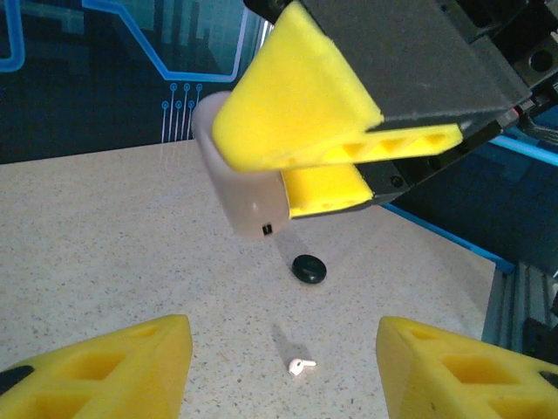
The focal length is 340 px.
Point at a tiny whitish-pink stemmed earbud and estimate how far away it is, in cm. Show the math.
Position in the image: (301, 366)
Opposite edges: (288, 371), (308, 360)
Apparent size = sqrt((308 - 288)**2 + (371 - 360)**2) = 23 px
True size ~ 2.4 cm
Distance = focal length * true size / apparent size = 340 * 2.4 / 23 = 35.5 cm
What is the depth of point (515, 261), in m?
0.69
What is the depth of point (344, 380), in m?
0.34
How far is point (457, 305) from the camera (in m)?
0.50
